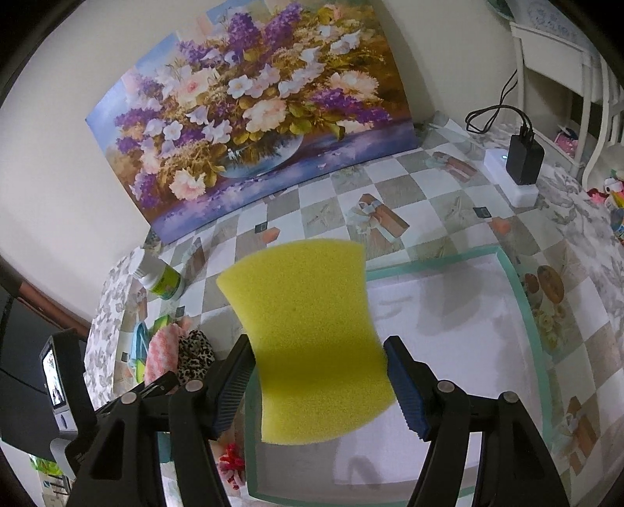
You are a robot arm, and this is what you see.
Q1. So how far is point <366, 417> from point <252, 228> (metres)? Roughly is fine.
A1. My estimate is 0.36 m.

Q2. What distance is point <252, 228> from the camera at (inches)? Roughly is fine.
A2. Maybe 16 in.

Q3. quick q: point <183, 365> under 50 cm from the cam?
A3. Yep

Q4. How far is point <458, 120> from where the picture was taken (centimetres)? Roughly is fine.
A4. Depth: 39 cm.

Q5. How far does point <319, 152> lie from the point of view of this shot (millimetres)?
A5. Approximately 388 mm.

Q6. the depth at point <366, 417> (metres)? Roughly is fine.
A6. The camera is 0.10 m from point <366, 417>.

